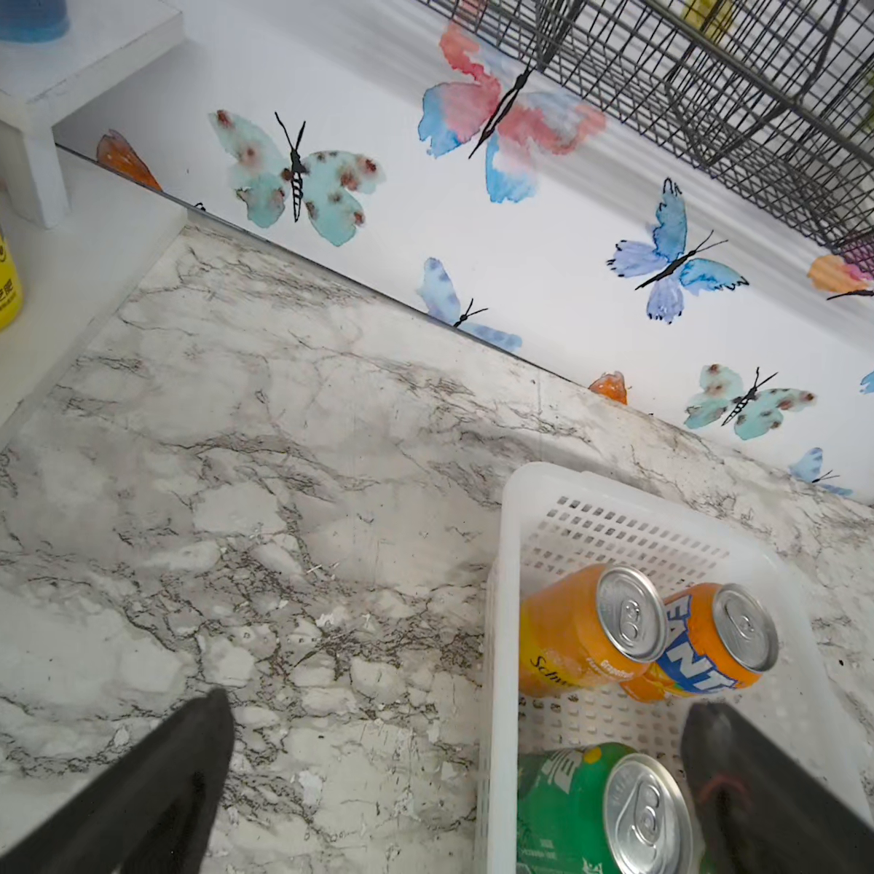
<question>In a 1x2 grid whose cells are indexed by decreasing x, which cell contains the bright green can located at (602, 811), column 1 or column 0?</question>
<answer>column 0</answer>
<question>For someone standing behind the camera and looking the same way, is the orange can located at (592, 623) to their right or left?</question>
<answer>right</answer>
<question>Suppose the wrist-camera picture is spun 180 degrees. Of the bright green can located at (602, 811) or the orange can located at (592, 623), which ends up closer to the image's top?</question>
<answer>the bright green can</answer>
